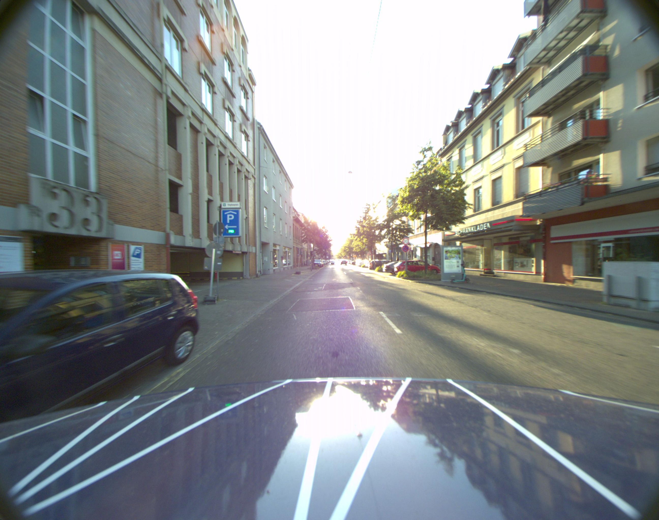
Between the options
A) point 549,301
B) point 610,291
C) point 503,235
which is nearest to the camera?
point 610,291

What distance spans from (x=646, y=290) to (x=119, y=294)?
1195 centimetres

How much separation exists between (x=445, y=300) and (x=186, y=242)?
11.3 metres

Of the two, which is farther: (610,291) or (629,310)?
(610,291)

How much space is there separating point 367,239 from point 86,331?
4173 cm

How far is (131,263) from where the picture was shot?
754 centimetres

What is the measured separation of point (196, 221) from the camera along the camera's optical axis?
37.6 ft

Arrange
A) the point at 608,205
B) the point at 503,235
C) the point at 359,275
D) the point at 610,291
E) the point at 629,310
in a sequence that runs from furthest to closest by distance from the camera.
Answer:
the point at 359,275, the point at 503,235, the point at 608,205, the point at 610,291, the point at 629,310

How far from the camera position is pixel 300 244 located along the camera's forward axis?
4572 cm

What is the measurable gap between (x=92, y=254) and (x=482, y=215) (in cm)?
2337

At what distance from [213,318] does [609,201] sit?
50.8 ft

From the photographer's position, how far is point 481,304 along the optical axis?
8.60 m

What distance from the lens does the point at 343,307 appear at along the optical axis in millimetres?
8130

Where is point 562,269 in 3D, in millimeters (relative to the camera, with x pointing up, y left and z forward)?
(-373, -12475, 12465)

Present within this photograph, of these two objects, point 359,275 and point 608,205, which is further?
point 359,275

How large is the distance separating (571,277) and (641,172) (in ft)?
17.0

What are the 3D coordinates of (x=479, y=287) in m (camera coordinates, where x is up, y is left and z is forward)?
(-1.40, -8.29, 12.93)

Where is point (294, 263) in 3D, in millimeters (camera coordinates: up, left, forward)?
(-92, 6201, 39725)

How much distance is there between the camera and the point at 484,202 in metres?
18.9

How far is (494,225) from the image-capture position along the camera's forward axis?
51.6 feet

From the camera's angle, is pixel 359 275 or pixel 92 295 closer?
pixel 92 295

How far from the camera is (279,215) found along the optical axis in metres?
27.9

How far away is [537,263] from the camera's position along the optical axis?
1400 cm
